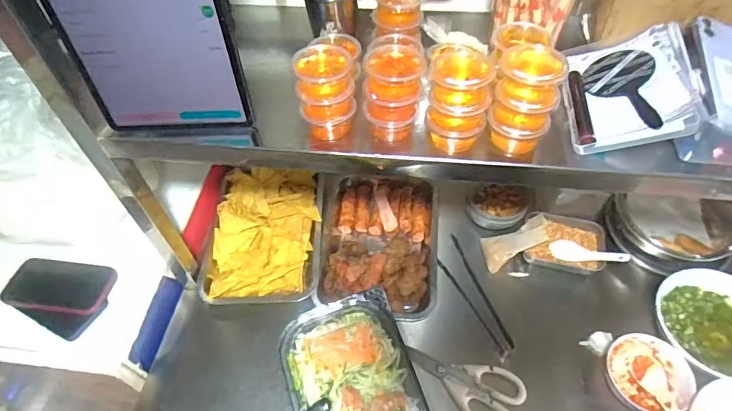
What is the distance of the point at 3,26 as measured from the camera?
40.9cm

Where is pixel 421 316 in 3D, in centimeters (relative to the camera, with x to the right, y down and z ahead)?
(9.3, 18.5, 75.5)

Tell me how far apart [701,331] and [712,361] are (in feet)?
0.151

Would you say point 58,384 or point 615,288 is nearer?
point 615,288

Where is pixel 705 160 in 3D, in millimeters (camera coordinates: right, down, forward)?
(346, -46, 463)

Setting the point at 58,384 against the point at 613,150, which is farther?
the point at 58,384

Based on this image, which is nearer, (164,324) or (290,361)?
(290,361)

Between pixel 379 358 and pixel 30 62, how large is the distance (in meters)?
0.456

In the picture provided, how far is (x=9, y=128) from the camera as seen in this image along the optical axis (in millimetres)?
678

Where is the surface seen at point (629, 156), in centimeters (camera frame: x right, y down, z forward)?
(27.9, -5.2, 48.2)

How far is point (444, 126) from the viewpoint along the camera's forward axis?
482 millimetres

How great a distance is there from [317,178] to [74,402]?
3.217 ft

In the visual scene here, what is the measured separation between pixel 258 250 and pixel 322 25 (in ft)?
1.377

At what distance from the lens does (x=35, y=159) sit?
0.685 m

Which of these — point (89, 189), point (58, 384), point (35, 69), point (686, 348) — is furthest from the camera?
point (58, 384)

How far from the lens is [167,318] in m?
0.773

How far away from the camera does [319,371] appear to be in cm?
48.5

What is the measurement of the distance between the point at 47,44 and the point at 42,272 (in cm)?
47.3

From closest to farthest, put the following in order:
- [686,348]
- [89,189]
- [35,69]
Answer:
[35,69] → [686,348] → [89,189]

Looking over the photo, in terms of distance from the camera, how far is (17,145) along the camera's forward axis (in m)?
0.681

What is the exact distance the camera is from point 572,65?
0.552m

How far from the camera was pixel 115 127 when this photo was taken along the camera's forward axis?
1.672 feet

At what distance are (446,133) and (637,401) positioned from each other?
1.680ft
